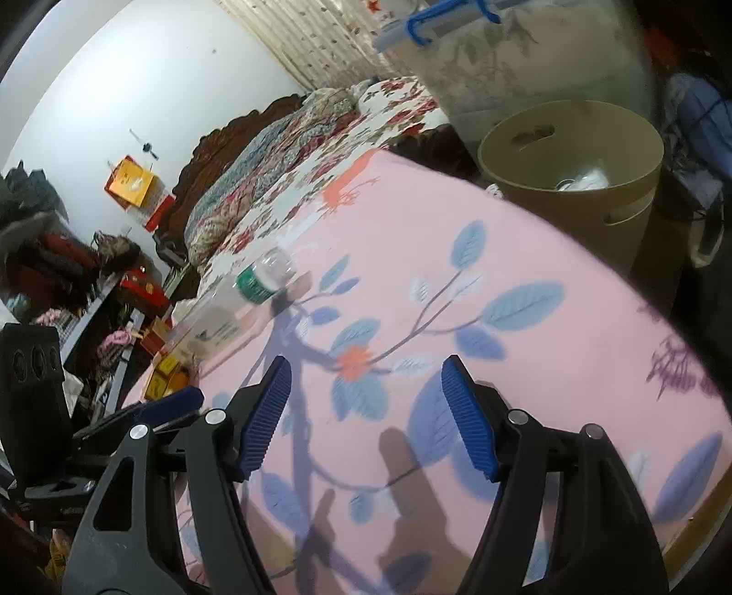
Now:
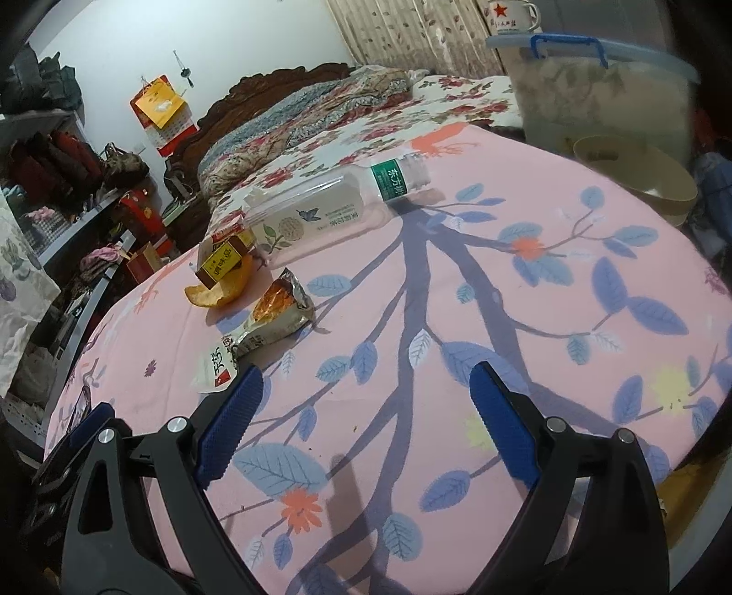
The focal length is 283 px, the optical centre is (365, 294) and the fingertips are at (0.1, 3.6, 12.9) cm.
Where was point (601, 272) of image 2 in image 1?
[430, 398]
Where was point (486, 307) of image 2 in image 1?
[297, 444]
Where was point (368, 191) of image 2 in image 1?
[236, 306]
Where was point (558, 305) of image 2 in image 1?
[357, 449]
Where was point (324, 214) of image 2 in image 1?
[212, 333]
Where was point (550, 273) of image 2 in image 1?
[364, 402]
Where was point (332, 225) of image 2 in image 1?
[224, 340]
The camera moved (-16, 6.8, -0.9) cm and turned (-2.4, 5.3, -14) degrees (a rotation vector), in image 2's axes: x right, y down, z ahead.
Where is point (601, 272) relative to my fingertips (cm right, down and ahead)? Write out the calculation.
In image 1: (430, 398)
Lens distortion: too large to triangulate
Depth by eye ~ 14.8 cm
Right of the camera ~ 16.8 cm
Down from the camera ~ -1.5 cm
From the fingertips = (right, down, depth) - fingertips = (16.8, -1.5, 14.8) - (0.1, 3.6, 12.9) = (16.7, -5.1, 1.9) cm
Would the fingertips close on that exact spot? no
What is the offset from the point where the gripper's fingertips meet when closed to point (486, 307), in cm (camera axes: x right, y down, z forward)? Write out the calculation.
In image 1: (297, 444)
Lens distortion: too large to triangulate
Depth by eye ~ 17.1 cm
Right of the camera ~ 7.8 cm
Down from the camera ~ 0.9 cm
From the fingertips = (right, down, depth) - fingertips = (7.8, 0.9, 17.1) - (0.1, 3.6, 12.9) = (7.7, -2.7, 4.2) cm
Would the fingertips close on that exact spot? no
